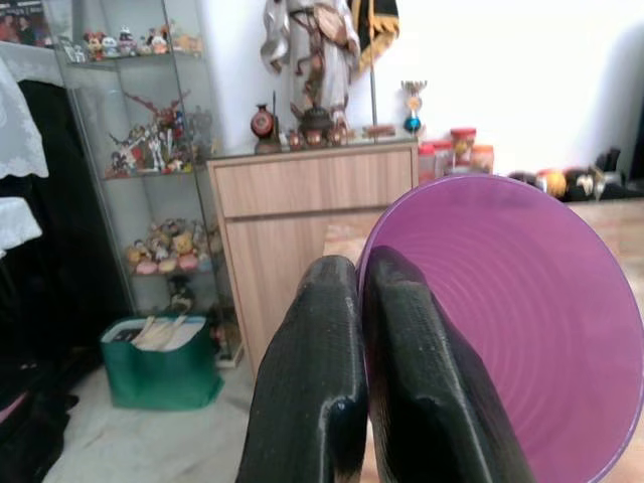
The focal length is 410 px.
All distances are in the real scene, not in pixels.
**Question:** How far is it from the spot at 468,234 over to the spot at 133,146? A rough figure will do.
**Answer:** approx. 1.50 metres

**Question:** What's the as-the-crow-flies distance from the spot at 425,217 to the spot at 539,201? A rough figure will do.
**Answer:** approx. 0.03 metres

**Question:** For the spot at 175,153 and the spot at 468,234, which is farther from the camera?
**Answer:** the spot at 175,153

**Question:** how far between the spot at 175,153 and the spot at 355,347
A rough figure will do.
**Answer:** approx. 1.49 metres

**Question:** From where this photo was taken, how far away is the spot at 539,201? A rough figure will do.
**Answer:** approx. 0.11 metres

